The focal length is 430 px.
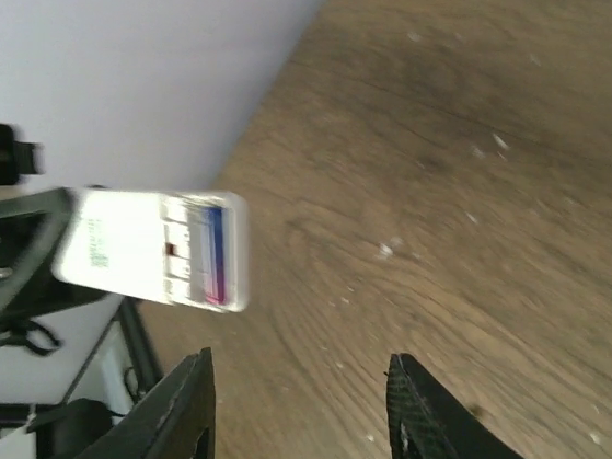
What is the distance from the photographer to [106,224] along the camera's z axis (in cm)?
21.6

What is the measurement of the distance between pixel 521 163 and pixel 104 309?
71.1 cm

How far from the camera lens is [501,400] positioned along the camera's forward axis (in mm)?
300

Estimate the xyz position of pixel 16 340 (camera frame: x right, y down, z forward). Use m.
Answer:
(-0.209, 0.080, 0.309)

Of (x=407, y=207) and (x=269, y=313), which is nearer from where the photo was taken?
(x=407, y=207)

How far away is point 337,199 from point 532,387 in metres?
0.26

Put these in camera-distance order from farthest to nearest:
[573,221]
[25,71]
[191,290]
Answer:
[25,71]
[573,221]
[191,290]

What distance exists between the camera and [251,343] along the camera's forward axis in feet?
1.63

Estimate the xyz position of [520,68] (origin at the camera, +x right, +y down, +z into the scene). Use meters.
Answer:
(0.189, -0.142, 0.370)

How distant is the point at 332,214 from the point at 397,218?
3.40 inches

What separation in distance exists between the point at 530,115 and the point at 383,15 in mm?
254

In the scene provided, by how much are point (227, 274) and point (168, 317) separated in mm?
494

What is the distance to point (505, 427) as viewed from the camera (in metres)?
0.29

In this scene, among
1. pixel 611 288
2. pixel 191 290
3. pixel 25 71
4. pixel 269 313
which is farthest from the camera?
pixel 25 71

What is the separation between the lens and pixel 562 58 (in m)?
0.35

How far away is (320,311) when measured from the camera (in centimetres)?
44.0

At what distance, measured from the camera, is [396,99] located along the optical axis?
0.46 metres

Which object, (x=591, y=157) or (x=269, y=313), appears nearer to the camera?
(x=591, y=157)

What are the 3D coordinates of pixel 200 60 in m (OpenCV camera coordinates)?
(-0.159, -0.255, 0.642)

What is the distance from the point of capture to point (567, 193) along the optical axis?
12.31 inches

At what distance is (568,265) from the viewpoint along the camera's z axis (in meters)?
0.30

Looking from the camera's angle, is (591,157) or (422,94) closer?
(591,157)

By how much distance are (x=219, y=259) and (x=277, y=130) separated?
435 millimetres
